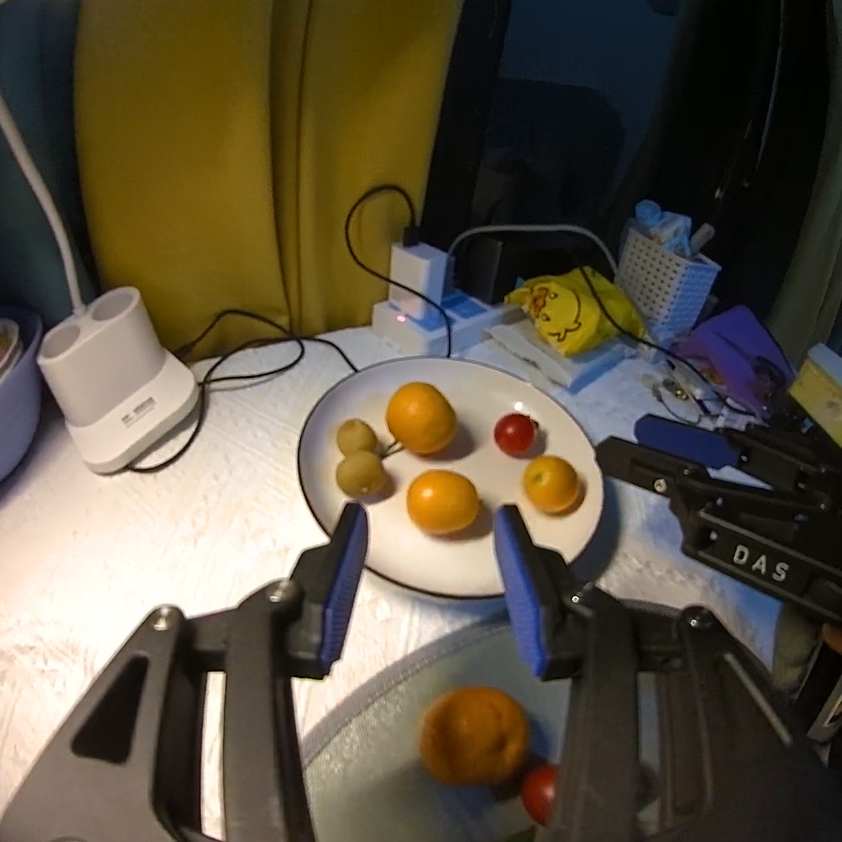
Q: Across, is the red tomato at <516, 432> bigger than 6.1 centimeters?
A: no
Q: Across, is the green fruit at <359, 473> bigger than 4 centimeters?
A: no
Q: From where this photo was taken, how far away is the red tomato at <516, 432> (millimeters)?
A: roughly 245 millimeters
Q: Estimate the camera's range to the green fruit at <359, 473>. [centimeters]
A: roughly 20.9 centimeters
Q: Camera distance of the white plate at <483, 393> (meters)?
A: roughly 0.286 meters
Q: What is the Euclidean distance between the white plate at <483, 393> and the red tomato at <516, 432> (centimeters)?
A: roughly 5.1 centimeters
